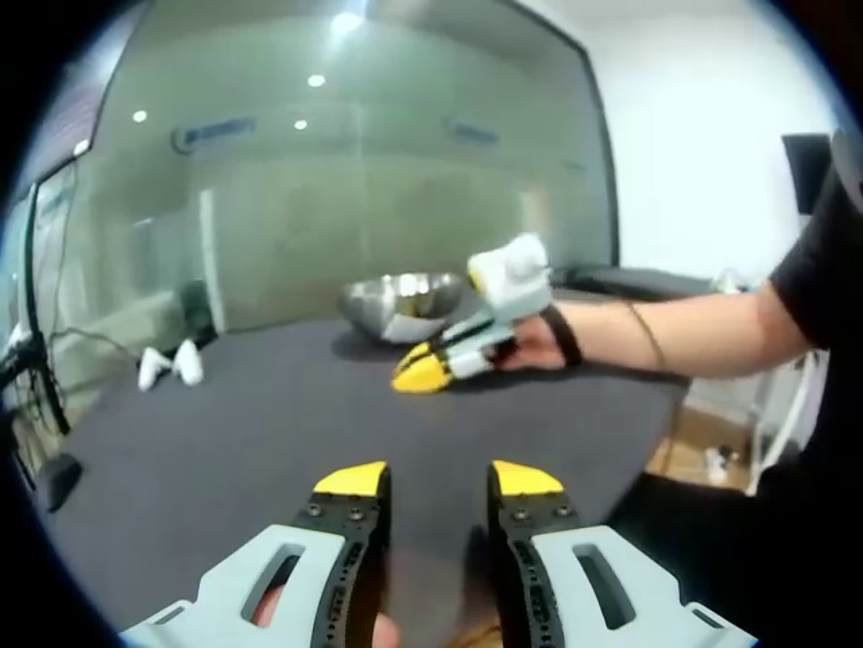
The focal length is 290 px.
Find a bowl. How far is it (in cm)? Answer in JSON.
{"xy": [401, 303], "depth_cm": 35.2}
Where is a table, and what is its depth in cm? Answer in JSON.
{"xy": [228, 446], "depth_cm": 19.5}
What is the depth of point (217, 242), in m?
0.531
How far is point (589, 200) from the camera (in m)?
1.187
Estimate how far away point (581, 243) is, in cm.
121.1
